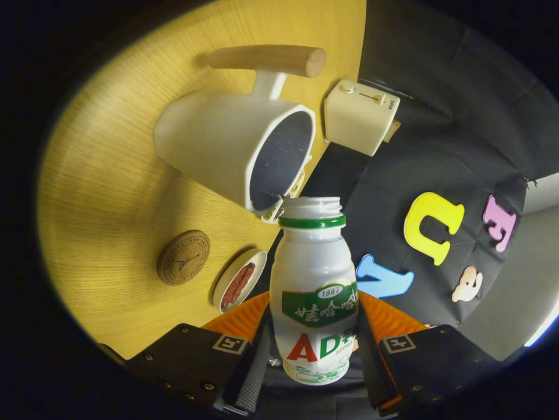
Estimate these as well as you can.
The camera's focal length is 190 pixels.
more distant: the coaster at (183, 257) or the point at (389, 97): the point at (389, 97)
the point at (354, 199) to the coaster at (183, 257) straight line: 60 cm
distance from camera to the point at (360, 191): 65 cm
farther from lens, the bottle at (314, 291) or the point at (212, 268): the point at (212, 268)
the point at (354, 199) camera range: 65 cm
